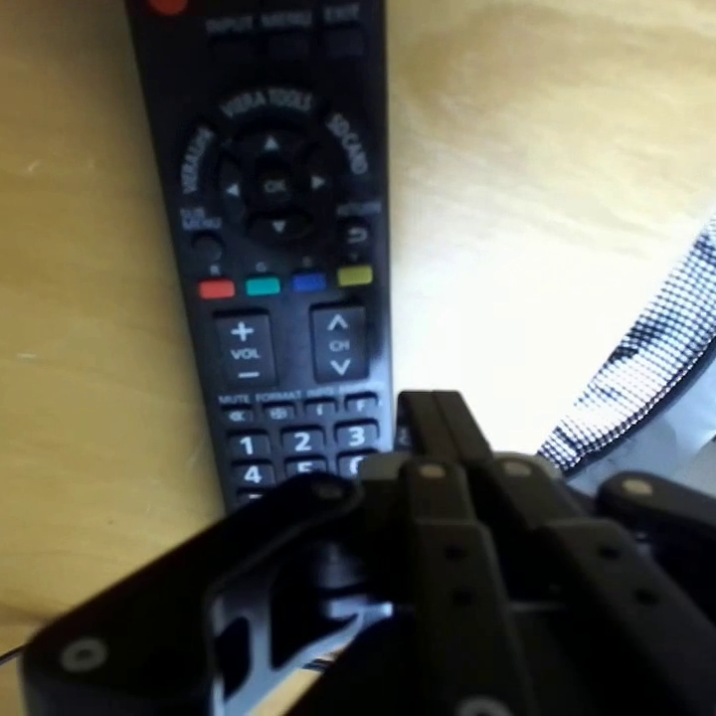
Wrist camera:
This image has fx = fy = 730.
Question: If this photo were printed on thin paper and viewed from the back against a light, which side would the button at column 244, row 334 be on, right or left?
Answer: Right.

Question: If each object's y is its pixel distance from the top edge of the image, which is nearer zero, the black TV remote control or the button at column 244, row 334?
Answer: The black TV remote control.

